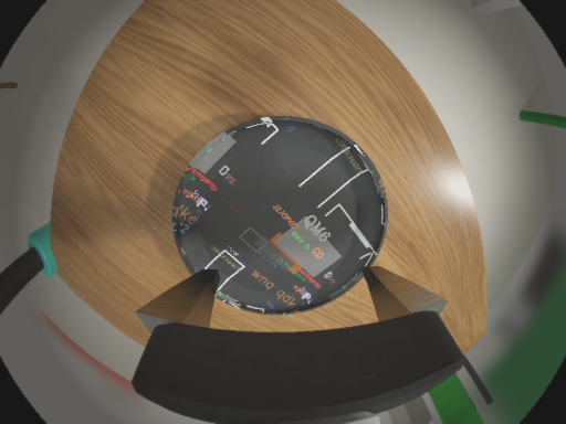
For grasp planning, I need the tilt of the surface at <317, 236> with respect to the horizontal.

0 deg

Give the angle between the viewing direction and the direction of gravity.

21 deg

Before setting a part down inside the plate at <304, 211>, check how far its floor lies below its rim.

13 mm

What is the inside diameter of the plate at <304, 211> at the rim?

181 mm

